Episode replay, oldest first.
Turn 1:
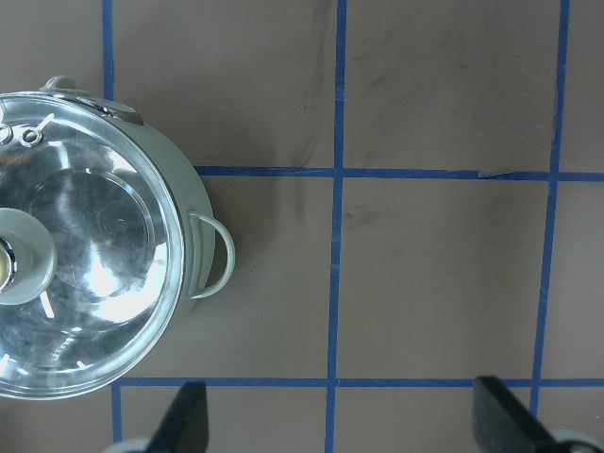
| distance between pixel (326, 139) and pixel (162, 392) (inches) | 13.3 |
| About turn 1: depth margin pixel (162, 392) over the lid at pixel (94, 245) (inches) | 3.5 |
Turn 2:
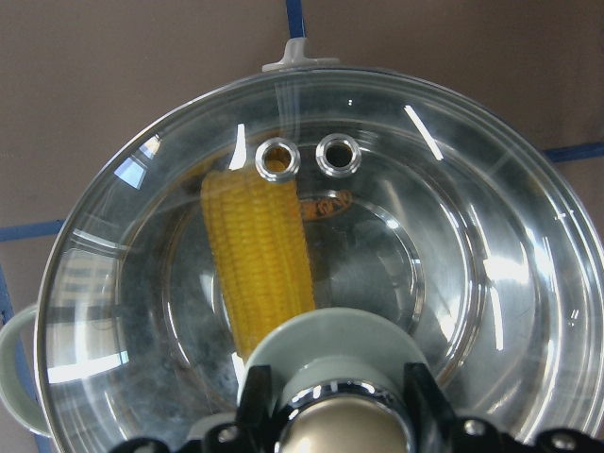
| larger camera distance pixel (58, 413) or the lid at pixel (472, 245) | lid at pixel (472, 245) |
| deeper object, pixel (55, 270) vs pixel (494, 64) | pixel (494, 64) |
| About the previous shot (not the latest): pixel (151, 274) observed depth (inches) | 15.8 |
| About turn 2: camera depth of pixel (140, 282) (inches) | 8.6 |
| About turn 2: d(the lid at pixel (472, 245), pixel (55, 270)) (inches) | 8.1 |
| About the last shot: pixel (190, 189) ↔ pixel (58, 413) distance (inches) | 4.4 |
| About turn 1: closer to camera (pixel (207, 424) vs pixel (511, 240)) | pixel (207, 424) |
